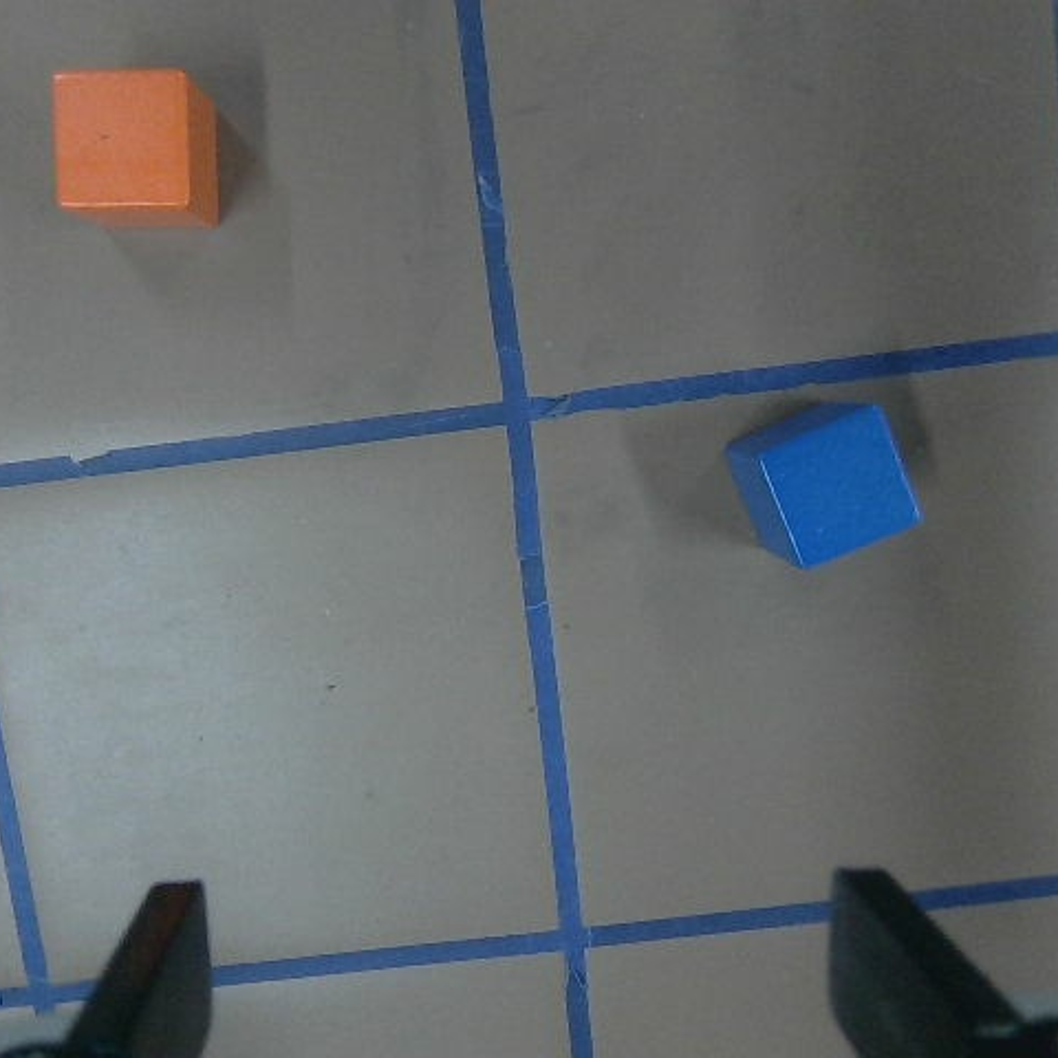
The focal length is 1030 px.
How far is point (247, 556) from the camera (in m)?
0.442
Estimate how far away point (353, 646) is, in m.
0.447
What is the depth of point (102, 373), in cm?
43.2
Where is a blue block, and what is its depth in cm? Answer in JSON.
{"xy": [821, 479], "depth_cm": 38.4}
